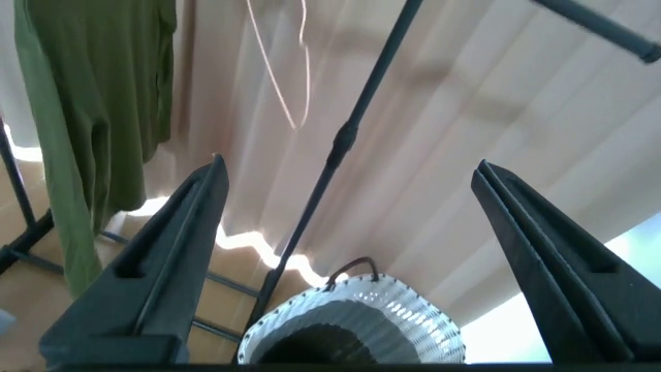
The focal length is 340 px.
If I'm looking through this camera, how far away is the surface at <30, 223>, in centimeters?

around 101 cm

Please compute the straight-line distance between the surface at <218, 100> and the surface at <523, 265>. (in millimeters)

around 842 mm

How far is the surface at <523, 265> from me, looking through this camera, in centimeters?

around 14 cm

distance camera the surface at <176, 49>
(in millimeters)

around 782 mm

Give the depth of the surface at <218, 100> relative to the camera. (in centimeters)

around 87 cm

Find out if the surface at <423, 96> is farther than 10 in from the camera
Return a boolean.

true

